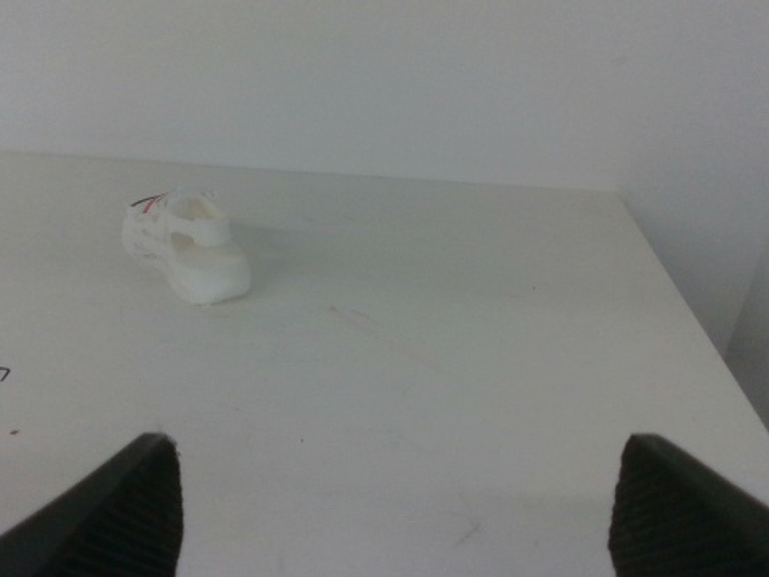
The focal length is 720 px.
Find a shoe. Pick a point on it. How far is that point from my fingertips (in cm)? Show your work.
Where the fingertips would meet: pixel (404, 480), depth: about 11.9 cm
Shoe: pixel (177, 238), depth: about 44.8 cm
Forward = object depth - fingertip depth = 44.8 - 11.9 = 32.9 cm
Right of the fingertips: about -12.2 cm
Down from the fingertips: about -6.2 cm
Straight-line distance = sqrt(forward^2 + right^2 + down^2) = sqrt(32.9^2 + (-12.2)^2 + (-6.2)^2) = 35.6 cm
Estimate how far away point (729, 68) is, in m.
0.577
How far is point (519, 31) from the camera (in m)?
0.568
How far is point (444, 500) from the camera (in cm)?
31.8
